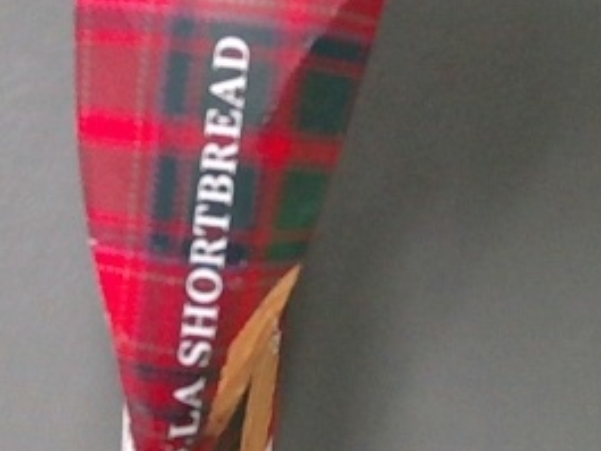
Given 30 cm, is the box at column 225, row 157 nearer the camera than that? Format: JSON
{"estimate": true}
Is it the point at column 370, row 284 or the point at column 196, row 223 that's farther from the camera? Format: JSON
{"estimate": "point at column 370, row 284"}
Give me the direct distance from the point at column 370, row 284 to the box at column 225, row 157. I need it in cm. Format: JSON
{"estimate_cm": 14.6}
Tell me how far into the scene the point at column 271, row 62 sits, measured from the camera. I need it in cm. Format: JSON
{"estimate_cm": 11.1}
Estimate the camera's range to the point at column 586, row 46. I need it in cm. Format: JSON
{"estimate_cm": 25.0}
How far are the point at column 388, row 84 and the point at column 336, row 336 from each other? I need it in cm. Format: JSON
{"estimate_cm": 7.3}
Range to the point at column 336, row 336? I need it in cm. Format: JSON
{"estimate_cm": 25.6}
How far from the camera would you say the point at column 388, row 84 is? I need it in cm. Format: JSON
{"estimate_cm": 24.3}
